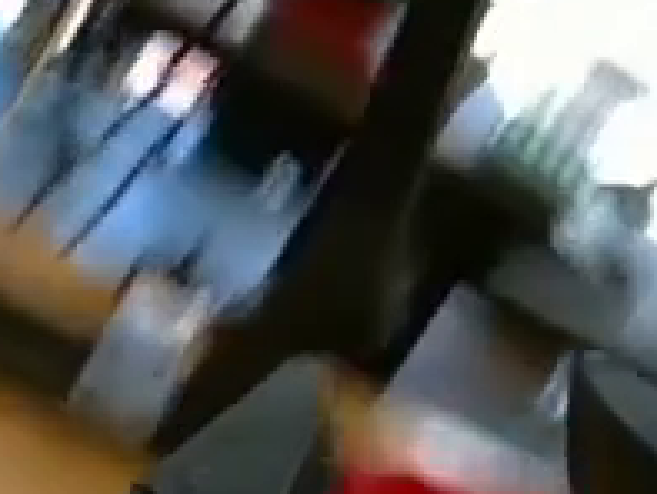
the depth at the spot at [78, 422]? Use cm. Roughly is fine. 60 cm
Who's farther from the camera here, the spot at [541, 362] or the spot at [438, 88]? the spot at [541, 362]
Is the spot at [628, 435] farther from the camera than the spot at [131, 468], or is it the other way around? the spot at [131, 468]
